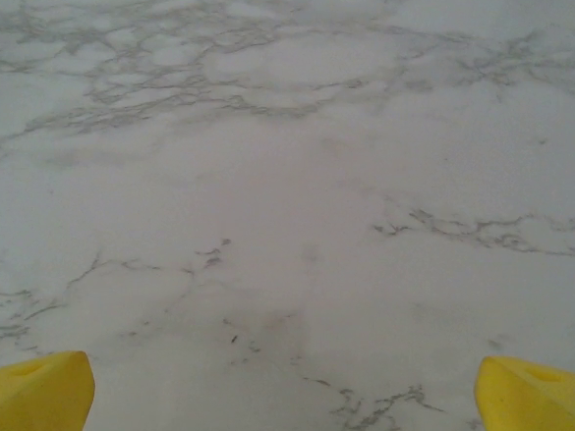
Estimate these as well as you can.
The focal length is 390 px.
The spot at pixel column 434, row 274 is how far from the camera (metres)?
The camera is 0.158 m from the spot at pixel column 434, row 274.

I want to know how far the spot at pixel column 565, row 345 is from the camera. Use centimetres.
I'd say 14.1 cm.

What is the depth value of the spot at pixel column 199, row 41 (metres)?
Its depth is about 0.260 m.

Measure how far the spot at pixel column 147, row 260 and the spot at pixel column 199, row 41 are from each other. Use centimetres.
Looks like 16.8 cm.

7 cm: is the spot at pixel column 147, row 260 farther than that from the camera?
yes

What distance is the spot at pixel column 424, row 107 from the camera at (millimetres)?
It's 222 mm away.

